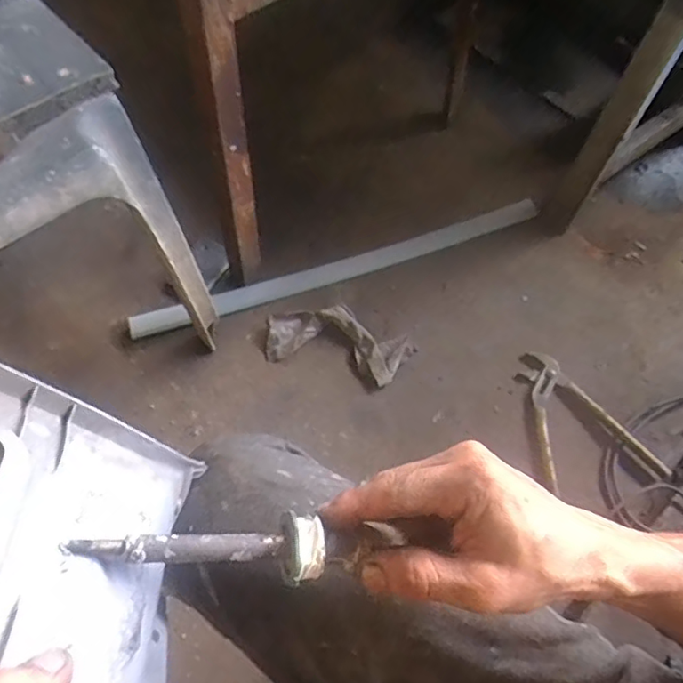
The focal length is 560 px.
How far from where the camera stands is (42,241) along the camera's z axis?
3.004 feet

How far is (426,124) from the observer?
1.107m

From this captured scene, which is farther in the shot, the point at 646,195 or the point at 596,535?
the point at 646,195

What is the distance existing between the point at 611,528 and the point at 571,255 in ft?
2.461

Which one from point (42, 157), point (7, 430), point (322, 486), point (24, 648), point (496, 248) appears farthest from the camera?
point (496, 248)

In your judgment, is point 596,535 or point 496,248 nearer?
point 596,535

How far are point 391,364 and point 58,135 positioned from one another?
1.717 ft

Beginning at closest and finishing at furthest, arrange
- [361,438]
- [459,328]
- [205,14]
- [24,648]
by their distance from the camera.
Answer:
1. [24,648]
2. [205,14]
3. [361,438]
4. [459,328]

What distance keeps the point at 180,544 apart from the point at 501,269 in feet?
2.662

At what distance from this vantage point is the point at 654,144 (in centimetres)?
100.3

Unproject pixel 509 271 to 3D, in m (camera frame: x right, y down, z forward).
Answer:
(0.284, -0.118, 0.958)

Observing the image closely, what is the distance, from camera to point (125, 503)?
0.920 feet

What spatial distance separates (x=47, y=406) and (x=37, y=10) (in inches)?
18.89

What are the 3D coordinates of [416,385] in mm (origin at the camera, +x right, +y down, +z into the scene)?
(111, 65, 831)

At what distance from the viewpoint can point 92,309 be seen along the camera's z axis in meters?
0.873

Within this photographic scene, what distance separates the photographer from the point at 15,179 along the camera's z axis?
1.572 ft

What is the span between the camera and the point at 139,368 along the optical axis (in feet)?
2.729

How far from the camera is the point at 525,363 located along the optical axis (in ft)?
2.817

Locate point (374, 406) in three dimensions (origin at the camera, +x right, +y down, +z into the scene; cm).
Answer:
(4.8, 9.4, 81.6)

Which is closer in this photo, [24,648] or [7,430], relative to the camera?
[24,648]

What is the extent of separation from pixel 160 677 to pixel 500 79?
1227 mm

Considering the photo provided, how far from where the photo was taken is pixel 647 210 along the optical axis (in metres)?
1.009

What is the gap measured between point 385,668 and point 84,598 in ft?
0.640
